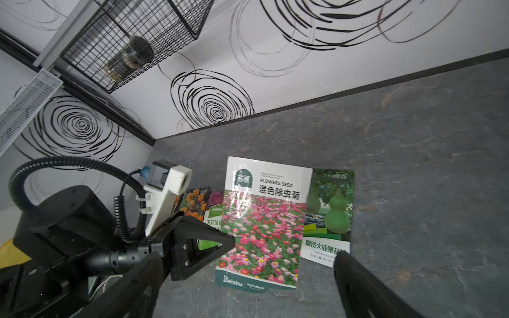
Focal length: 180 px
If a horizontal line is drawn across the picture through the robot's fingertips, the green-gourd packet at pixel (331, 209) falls above it.
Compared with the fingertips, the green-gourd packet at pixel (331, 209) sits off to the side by 15.8 centimetres to the right.
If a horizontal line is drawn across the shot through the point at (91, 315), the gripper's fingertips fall above it.
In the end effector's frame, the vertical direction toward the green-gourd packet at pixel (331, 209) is down.
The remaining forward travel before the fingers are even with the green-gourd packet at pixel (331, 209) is 20.8 centimetres.
